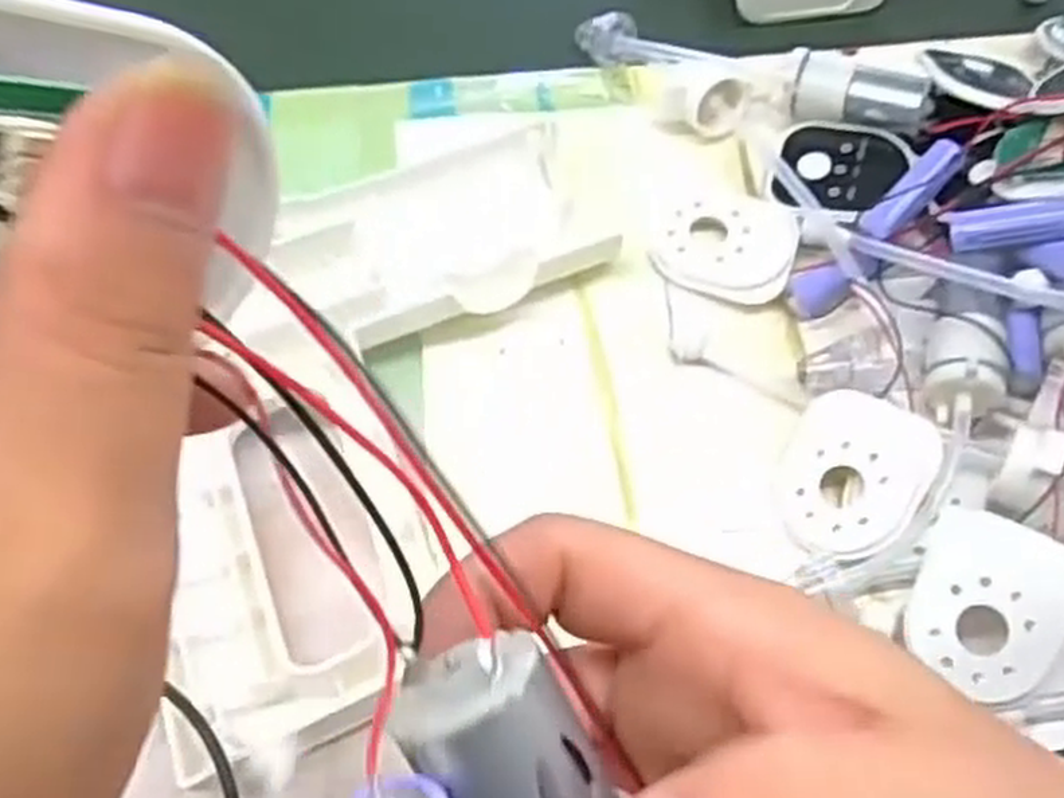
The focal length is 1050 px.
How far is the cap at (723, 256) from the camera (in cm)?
41.6
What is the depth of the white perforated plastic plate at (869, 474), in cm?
36.4
